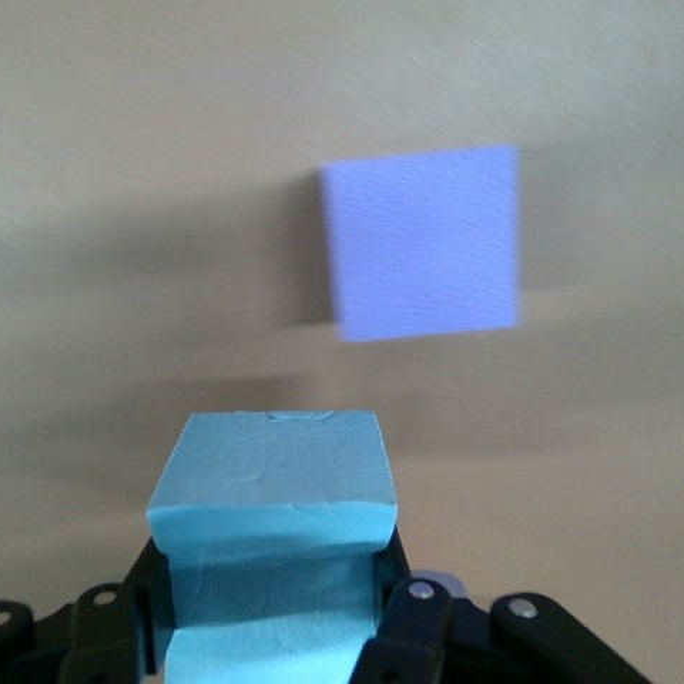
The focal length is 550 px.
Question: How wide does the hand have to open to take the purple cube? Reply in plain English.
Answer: 5.9 cm

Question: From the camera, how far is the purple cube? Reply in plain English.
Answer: The depth is 17.1 cm.

